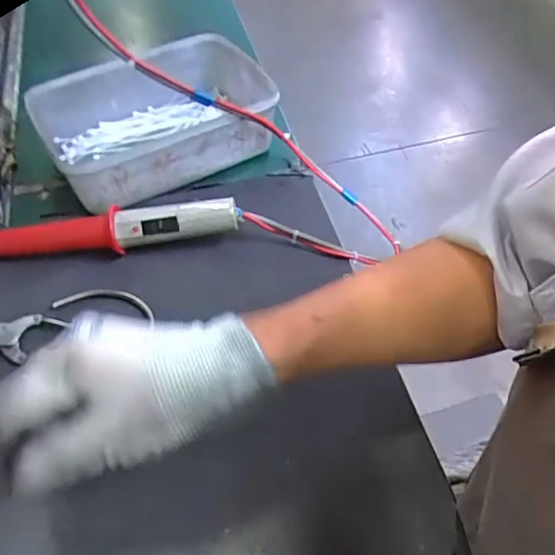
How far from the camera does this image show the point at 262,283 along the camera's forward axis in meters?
0.512

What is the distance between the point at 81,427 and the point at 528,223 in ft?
0.800

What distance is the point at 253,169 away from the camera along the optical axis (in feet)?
1.938

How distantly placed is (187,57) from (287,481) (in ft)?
1.626

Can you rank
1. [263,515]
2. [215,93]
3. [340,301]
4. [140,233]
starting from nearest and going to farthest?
[340,301] → [263,515] → [140,233] → [215,93]

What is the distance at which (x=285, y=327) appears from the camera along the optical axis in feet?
0.990

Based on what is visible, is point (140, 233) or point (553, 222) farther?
point (140, 233)

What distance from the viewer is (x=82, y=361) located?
265mm

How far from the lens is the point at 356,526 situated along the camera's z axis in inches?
13.97

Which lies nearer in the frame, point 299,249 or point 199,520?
point 199,520

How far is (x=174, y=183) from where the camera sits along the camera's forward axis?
551 millimetres

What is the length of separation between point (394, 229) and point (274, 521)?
147.5cm

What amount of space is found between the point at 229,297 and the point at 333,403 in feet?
0.555

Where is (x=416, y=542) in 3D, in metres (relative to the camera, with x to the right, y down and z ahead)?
(0.088, 0.168, 0.347)

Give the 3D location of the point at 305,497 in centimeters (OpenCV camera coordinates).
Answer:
(1.8, 14.6, 36.4)

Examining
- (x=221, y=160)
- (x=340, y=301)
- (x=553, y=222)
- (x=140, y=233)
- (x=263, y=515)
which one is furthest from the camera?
(x=221, y=160)

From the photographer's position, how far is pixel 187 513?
0.361 metres

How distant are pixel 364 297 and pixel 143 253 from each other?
255 mm

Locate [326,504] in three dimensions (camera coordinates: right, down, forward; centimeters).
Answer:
(3.2, 15.0, 36.2)

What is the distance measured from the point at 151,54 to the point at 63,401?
514 mm

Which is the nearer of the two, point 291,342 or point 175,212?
point 291,342

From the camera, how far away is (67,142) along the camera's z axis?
24.05 inches

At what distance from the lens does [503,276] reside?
305 mm
